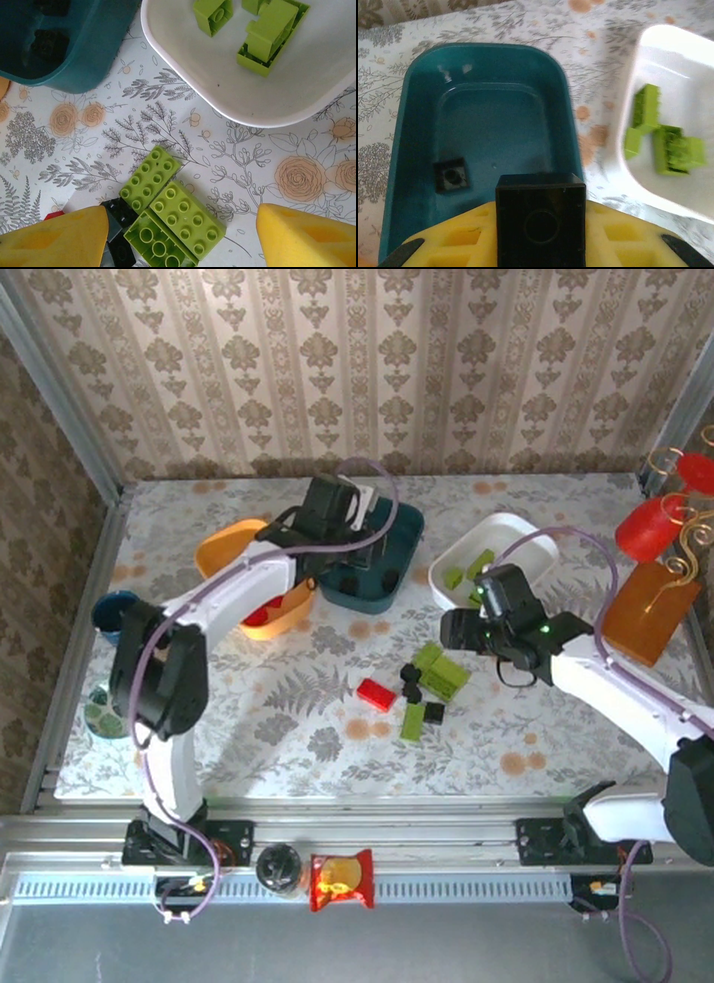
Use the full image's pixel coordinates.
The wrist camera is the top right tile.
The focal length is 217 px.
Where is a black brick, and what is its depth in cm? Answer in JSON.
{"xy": [540, 205], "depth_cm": 7.6}
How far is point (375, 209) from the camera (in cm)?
22.1
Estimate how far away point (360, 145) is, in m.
0.24
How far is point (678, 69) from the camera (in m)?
0.34
